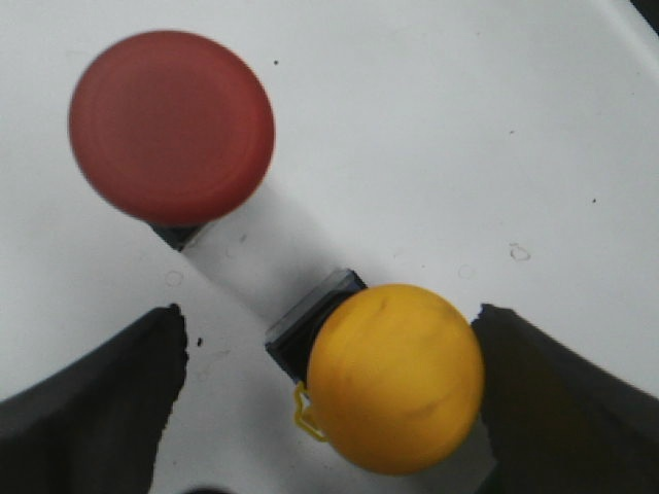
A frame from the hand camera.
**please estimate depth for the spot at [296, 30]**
18.2cm

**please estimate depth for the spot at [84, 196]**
16.2cm

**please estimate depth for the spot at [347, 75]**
18.5cm

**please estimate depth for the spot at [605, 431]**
7.1cm

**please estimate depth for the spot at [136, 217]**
9.8cm

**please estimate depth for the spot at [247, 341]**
16.9cm

